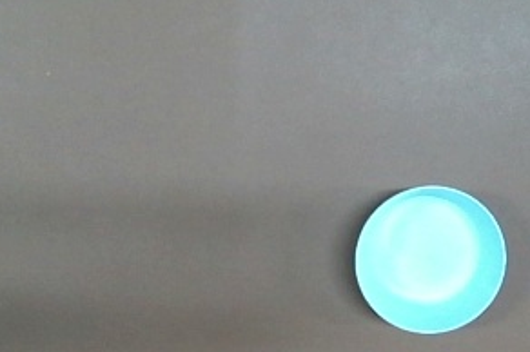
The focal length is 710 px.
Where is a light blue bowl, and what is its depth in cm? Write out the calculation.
Location: (432, 251)
Endpoints: (356, 259), (505, 259)
Size in the image = 505 - 356 = 149 px
Real size ~ 12.0 cm
Depth = focal length * real size / size in the image = 710 * 12.0 / 149 = 57.2 cm
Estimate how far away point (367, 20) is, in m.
0.55
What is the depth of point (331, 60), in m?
0.56
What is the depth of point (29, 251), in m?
0.60
